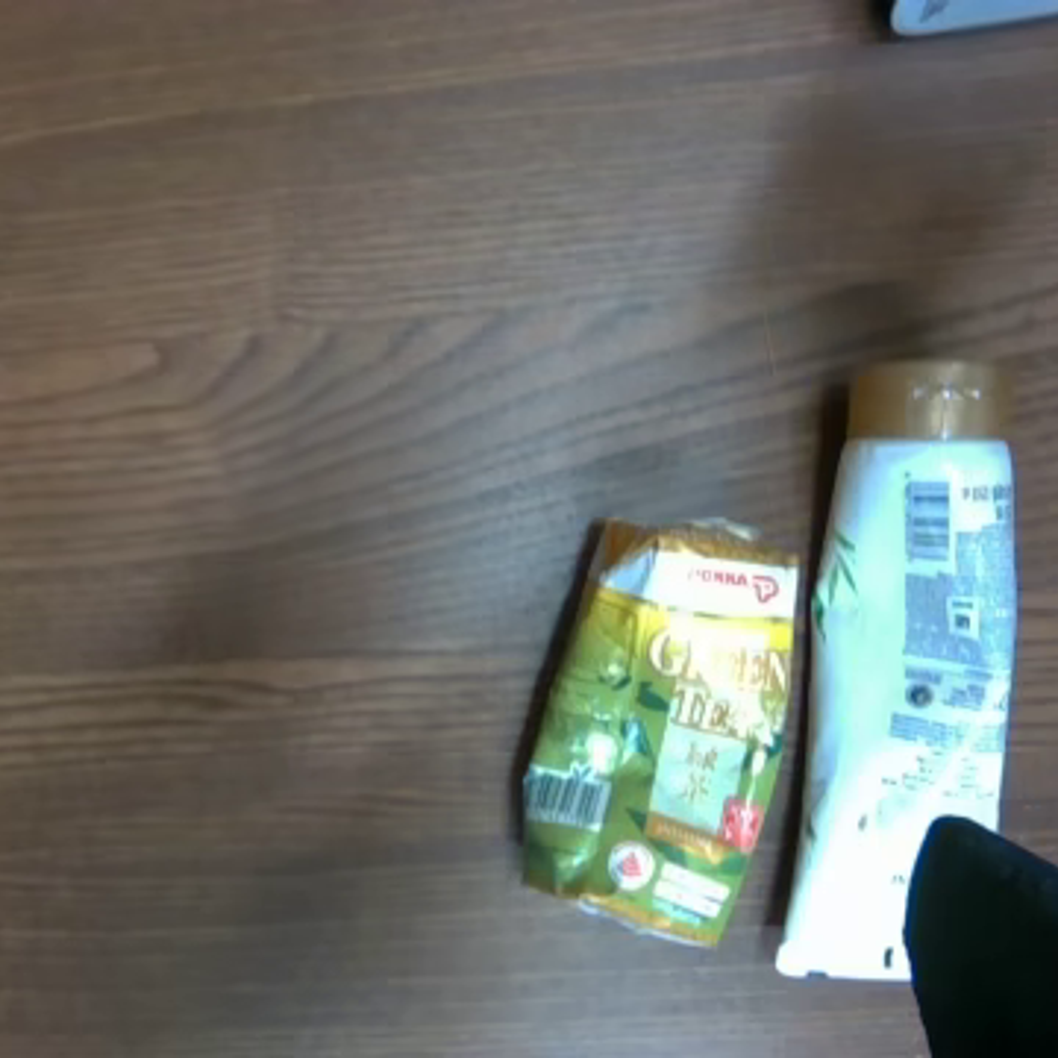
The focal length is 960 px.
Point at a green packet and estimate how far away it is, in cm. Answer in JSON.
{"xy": [653, 768], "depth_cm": 31.1}
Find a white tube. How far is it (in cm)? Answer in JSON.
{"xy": [912, 598], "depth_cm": 30.5}
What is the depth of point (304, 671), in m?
0.36
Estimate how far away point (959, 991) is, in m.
0.08
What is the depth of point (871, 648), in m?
0.31
